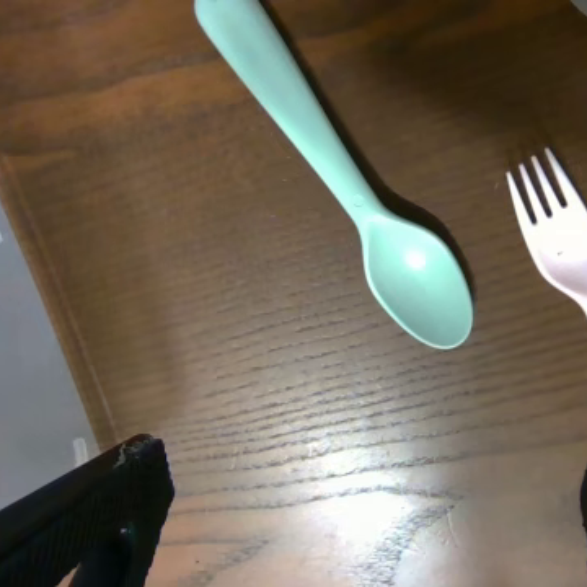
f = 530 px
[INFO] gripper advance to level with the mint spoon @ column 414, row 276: 11.2 cm
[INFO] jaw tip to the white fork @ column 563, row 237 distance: 13.7 cm
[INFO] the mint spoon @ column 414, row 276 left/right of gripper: right
